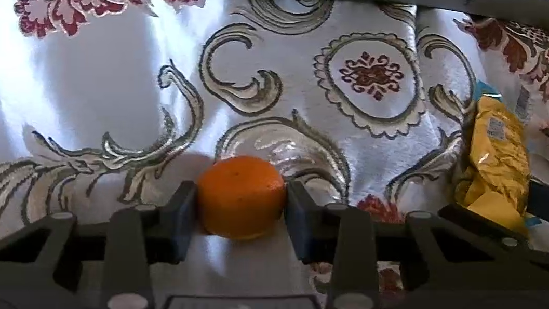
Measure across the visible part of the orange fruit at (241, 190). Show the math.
True size ≈ 3.1 cm
Edges: (239, 156), (244, 239)
Apparent size = sqrt((244 - 239)^2 + (239 - 156)^2) = 83 px
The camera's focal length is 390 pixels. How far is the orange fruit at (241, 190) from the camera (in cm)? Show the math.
Depth = focal length * true size / apparent size = 390 * 3.1 / 83 = 14.6 cm
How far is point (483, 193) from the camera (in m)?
0.175
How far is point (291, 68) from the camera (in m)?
0.215
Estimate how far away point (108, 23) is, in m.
0.188
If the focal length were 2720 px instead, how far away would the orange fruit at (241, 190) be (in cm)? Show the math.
Depth = focal length * true size / apparent size = 2720 * 3.1 / 83 = 101.6 cm
